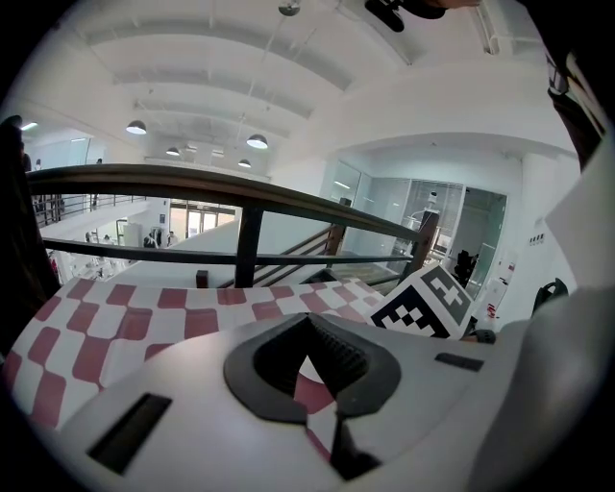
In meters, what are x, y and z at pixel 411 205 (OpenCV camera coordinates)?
(2.418, -0.922, 2.861)

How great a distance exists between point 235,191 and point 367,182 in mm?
4129

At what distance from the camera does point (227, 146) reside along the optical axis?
4.31 meters

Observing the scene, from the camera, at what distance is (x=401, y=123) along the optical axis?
4.246 feet

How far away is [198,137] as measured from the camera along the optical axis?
3.67 m

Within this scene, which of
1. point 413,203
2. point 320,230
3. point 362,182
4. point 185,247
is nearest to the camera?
point 185,247

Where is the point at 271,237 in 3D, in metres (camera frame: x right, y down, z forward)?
(-0.493, -0.101, 1.987)

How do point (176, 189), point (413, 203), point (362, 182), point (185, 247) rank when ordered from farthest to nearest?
point (362, 182)
point (413, 203)
point (185, 247)
point (176, 189)

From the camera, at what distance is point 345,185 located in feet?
11.71

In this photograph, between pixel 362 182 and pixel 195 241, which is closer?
pixel 195 241

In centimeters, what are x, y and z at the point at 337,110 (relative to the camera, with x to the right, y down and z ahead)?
(61.8, -268.8, 225.6)

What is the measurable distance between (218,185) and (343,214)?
0.42 m

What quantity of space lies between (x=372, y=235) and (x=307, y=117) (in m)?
3.66

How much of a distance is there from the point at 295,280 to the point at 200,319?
193.2cm

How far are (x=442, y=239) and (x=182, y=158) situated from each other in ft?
26.39

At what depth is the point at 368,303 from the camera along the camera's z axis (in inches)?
16.85

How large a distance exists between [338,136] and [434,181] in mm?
2244

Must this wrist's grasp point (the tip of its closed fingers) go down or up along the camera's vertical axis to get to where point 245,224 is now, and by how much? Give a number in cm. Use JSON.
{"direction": "up", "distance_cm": 11.1}

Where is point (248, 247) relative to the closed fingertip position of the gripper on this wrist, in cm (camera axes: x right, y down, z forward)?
(-17.9, -4.6, 29.7)

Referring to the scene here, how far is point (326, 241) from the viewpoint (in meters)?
2.33

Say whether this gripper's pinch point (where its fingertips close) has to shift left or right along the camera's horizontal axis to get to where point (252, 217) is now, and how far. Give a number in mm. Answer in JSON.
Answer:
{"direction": "left", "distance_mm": 160}

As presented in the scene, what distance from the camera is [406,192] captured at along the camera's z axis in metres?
2.91

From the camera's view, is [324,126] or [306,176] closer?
[324,126]

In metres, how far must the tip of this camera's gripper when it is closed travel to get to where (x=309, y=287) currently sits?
0.35

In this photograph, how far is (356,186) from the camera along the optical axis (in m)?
3.67

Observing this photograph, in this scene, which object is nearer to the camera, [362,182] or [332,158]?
[332,158]

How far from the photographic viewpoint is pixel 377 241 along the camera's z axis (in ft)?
11.57
